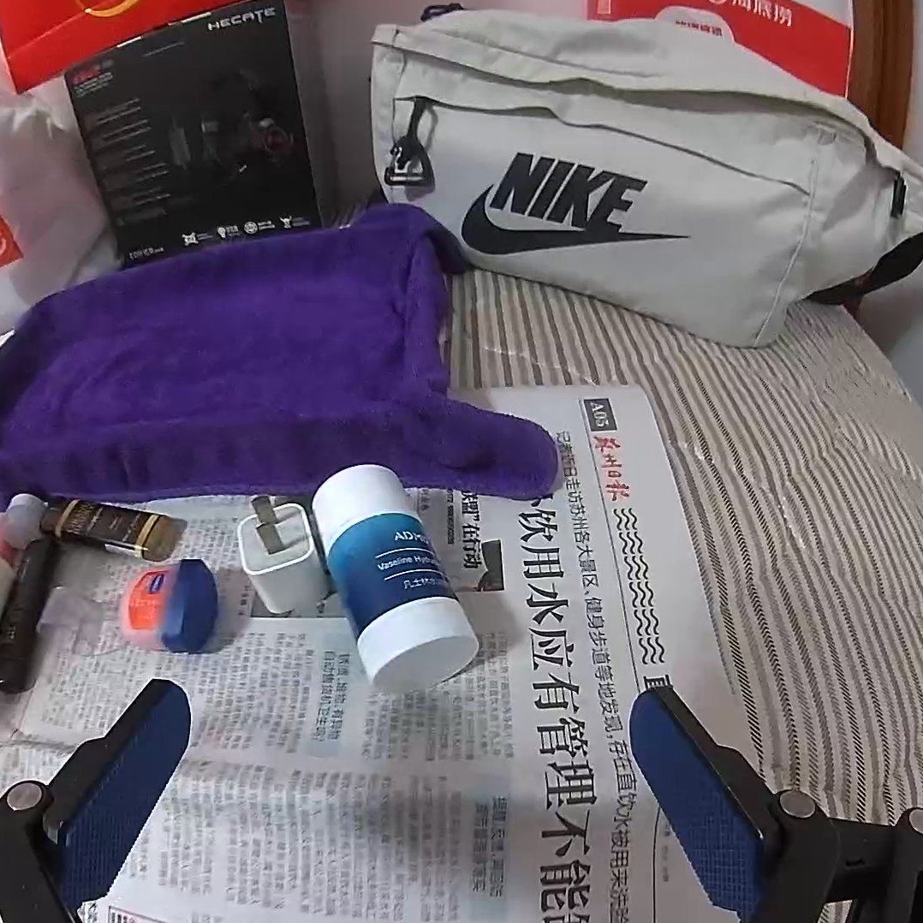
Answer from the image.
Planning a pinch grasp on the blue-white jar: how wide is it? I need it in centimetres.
3.3 cm
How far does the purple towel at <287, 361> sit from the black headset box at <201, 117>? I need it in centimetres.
27.1 cm
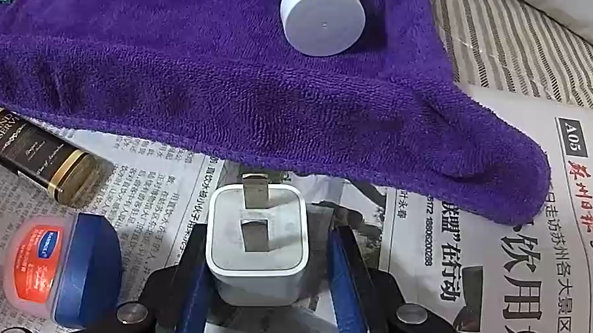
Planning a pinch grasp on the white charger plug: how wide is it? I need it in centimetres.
2.7 cm
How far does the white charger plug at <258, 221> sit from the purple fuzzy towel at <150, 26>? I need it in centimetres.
13.8 cm
